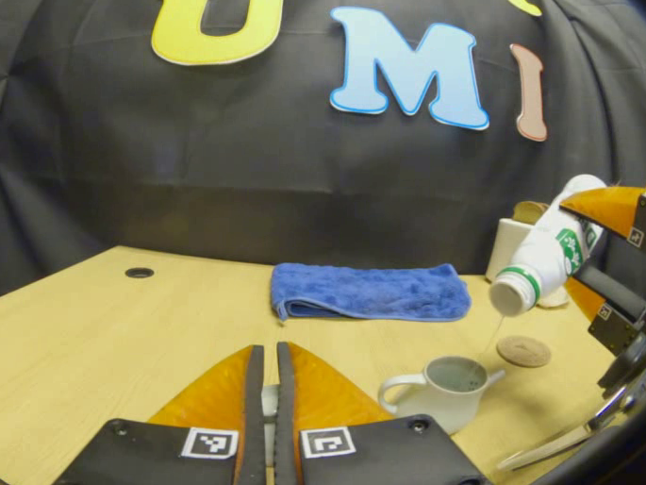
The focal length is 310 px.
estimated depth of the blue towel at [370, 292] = 536 mm
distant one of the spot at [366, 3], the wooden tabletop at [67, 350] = the spot at [366, 3]
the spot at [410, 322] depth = 492 mm
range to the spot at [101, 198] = 592 mm
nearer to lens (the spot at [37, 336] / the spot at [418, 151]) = the spot at [37, 336]
